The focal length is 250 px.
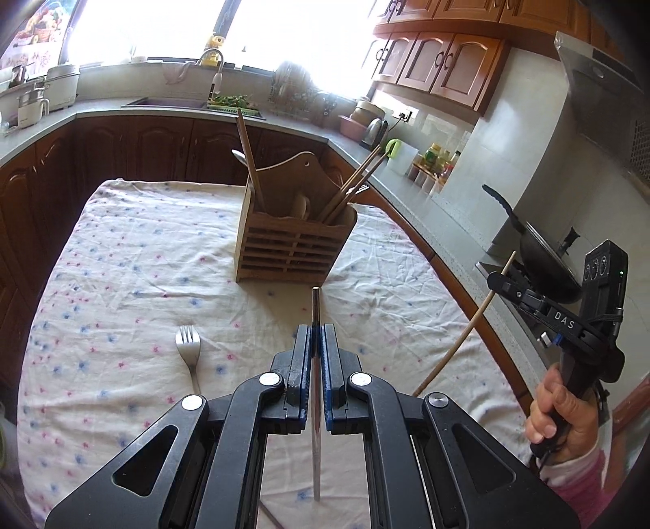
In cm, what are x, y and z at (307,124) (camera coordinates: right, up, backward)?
(-3.4, 89.8, -140.1)

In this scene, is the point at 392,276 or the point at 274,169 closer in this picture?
the point at 274,169

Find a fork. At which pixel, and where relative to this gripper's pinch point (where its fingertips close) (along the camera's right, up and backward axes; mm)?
(188,346), offset (-134, -51, -108)

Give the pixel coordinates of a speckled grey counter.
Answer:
[102,108]

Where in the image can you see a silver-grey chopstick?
(316, 309)

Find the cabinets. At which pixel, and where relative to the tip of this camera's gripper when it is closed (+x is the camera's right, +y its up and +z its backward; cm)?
(134,147), offset (-89.7, 63.9, -79.0)

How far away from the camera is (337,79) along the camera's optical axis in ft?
5.18

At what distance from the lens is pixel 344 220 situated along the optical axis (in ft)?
1.14

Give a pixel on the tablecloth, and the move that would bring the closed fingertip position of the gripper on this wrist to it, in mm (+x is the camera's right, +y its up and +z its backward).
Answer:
(122, 261), offset (-280, 44, -162)

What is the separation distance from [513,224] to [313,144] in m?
1.04

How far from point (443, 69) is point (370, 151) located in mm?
701

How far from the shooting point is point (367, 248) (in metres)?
0.56

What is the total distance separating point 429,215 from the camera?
2.583 ft

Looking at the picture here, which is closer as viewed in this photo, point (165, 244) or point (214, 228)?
point (165, 244)

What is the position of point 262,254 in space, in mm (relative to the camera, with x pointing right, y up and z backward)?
(-68, 16, -333)

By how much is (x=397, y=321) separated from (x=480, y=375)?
0.687 ft

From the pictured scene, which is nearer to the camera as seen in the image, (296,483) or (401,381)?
(296,483)

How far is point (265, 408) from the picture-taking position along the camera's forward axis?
6.7 cm

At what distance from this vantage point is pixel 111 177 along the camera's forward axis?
965mm

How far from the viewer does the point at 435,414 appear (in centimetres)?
5.5

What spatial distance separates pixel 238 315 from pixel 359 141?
1.53 metres

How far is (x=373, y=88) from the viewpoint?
1.68 meters

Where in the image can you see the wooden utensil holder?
(295,254)
